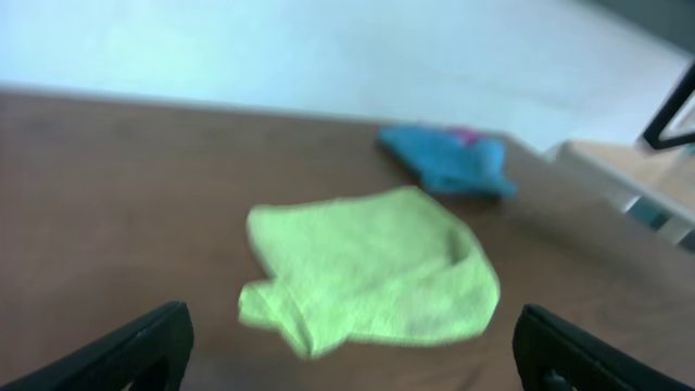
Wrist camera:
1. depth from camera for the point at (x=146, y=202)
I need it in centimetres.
38.1 centimetres
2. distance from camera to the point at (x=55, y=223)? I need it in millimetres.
320 millimetres
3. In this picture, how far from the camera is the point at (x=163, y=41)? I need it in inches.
21.4 inches
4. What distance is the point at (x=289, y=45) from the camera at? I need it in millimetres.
642 millimetres
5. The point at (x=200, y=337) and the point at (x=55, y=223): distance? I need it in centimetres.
17.9 centimetres
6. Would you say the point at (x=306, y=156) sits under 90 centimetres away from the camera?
yes
